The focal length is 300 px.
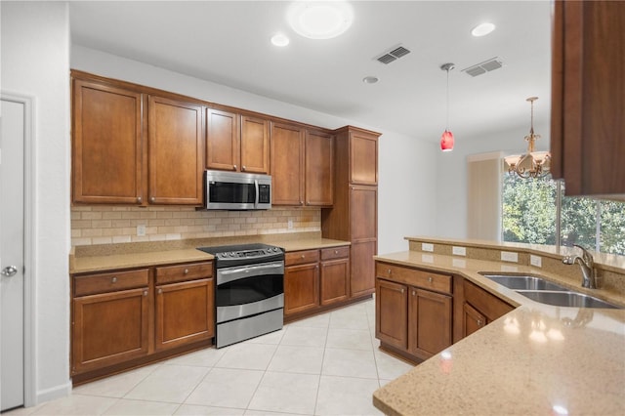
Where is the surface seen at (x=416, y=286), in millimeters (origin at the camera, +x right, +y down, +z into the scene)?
(906, 685, 2619)

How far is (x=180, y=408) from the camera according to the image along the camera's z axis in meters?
2.11

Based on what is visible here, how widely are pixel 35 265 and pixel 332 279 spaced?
295 centimetres

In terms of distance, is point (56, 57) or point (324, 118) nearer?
point (56, 57)

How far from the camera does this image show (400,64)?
3.13 metres

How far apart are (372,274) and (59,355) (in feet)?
11.8

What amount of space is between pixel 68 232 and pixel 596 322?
10.5 feet

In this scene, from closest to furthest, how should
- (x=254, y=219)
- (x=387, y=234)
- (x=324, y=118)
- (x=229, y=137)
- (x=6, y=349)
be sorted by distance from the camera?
1. (x=6, y=349)
2. (x=229, y=137)
3. (x=254, y=219)
4. (x=324, y=118)
5. (x=387, y=234)

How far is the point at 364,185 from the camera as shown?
435 centimetres

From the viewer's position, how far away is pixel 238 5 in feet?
7.32

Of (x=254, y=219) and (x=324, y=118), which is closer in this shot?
(x=254, y=219)

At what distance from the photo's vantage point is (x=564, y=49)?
1.43 feet

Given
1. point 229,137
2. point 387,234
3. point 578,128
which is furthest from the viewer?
point 387,234

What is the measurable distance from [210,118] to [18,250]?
1.95m

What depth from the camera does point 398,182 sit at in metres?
5.93

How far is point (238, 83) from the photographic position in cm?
362

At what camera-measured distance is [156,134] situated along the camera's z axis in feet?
9.55

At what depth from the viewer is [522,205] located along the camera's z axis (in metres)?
5.66

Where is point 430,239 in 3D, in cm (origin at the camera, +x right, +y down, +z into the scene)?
(124, 33, 316)

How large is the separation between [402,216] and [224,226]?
3.69 meters

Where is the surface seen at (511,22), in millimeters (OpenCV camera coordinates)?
(1614, -1503, 2443)

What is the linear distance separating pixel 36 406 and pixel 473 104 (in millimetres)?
5593

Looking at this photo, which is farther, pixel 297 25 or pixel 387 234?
pixel 387 234
